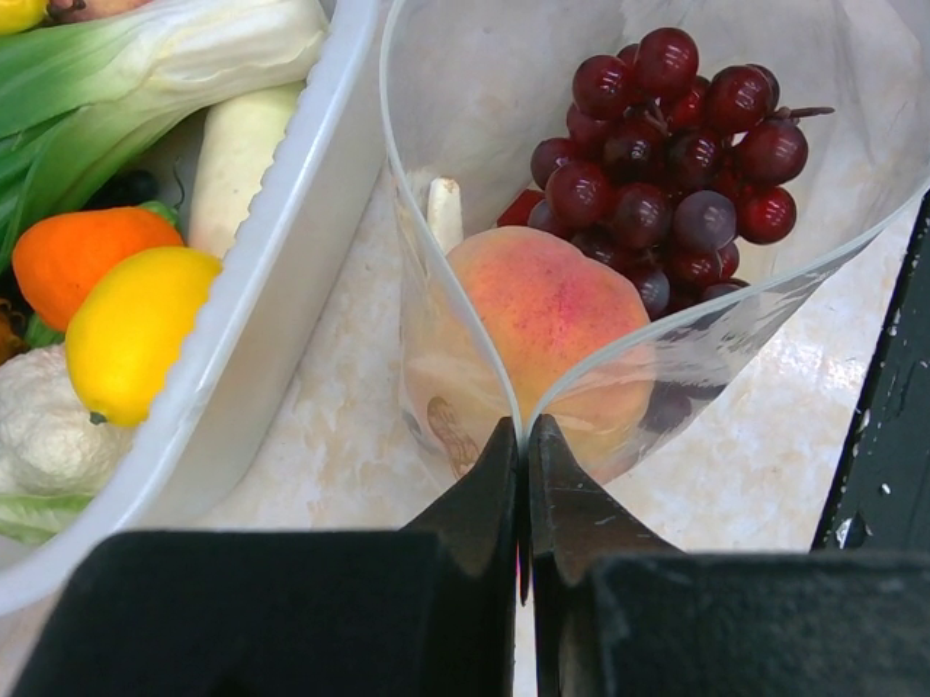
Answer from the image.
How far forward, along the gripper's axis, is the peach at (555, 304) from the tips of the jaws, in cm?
3.8 cm.
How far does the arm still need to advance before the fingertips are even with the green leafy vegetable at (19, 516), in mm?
28 mm.
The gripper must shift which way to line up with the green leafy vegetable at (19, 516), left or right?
Left.
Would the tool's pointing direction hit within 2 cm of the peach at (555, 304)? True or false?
True.
